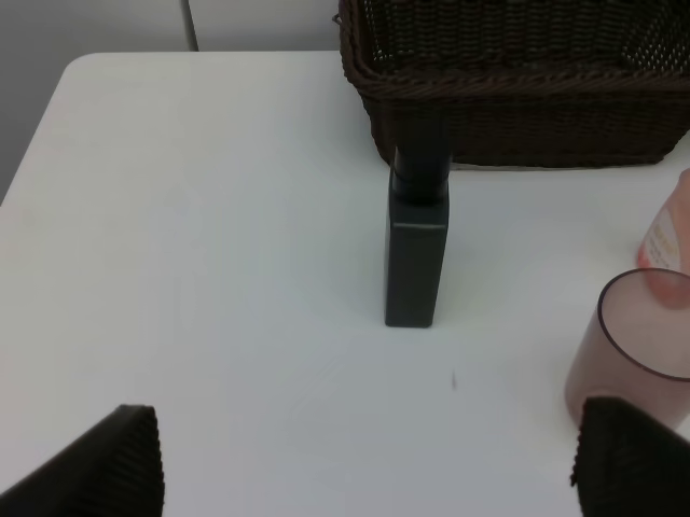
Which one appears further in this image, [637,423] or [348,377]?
[348,377]

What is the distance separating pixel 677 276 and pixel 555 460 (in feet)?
0.416

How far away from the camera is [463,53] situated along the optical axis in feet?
2.061

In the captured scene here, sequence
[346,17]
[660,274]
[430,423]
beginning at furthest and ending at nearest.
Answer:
[346,17] > [430,423] > [660,274]

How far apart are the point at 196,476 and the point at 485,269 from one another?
0.243 meters

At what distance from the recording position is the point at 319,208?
52.3cm

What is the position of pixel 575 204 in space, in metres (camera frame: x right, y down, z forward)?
(0.182, -0.041, 0.520)

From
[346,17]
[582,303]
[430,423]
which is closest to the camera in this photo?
[430,423]

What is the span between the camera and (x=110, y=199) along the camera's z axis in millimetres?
534

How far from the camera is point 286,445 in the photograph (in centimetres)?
39.5

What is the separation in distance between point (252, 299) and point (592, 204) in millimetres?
275

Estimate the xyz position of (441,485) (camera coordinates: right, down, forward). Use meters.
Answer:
(0.056, 0.132, 0.378)

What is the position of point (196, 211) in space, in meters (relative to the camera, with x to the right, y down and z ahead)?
(-0.117, -0.035, 0.523)

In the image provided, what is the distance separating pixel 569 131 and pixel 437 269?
19.1cm

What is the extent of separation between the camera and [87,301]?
468 mm

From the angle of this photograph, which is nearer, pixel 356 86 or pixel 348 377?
pixel 348 377

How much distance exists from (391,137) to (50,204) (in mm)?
279

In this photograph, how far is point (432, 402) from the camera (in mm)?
412

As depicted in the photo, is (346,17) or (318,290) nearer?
(318,290)

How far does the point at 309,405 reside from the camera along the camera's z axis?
16.21 inches

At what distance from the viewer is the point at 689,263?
1.378 feet

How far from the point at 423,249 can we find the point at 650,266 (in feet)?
0.617

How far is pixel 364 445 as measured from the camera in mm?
394
